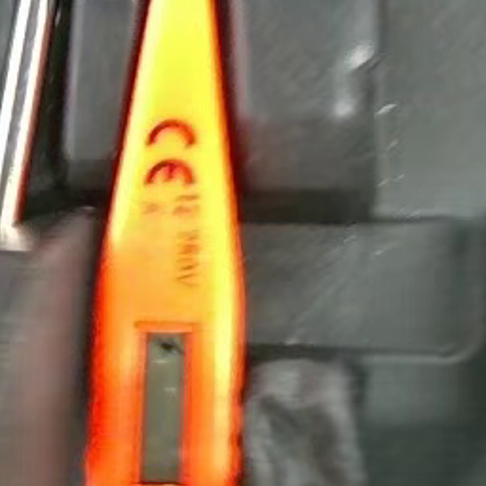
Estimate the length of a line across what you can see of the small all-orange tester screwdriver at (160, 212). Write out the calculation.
Physical size ≈ 1.5 cm
Edges: (109, 210), (238, 217)
Size in pixels = √((238 - 109)² + (217 - 210)²) = 129 px
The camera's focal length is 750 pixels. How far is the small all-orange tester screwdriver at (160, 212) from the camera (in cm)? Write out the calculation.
Distance = focal length × physical size / size in pixels = 750 × 1.5 / 129 = 8.7 cm
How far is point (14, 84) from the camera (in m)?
0.096
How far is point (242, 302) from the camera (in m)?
0.091
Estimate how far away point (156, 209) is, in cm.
8.9
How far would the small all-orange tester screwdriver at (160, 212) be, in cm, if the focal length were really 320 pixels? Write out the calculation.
Distance = focal length × physical size / size in pixels = 320 × 1.5 / 129 = 3.7 cm
